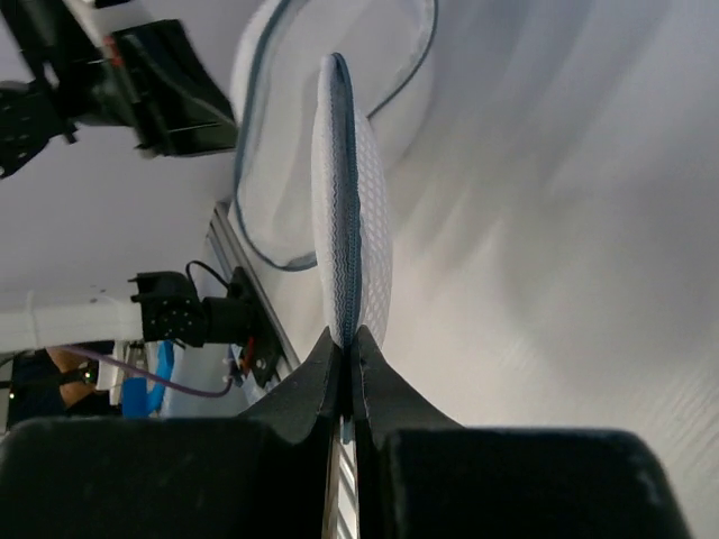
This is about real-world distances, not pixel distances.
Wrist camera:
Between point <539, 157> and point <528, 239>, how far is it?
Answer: 0.049 metres.
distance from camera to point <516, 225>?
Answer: 0.269 metres.
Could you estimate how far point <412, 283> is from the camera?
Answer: 0.345 metres.
